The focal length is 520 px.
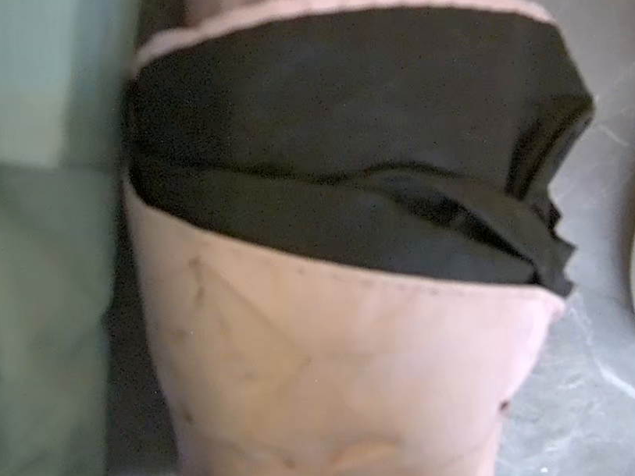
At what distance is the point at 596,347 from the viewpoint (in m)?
0.138

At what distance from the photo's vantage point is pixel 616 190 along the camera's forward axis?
13.2 centimetres

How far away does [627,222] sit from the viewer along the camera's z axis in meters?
0.135

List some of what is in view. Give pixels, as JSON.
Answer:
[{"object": "pink umbrella", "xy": [340, 397]}]

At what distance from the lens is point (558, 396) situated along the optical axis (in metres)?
0.137
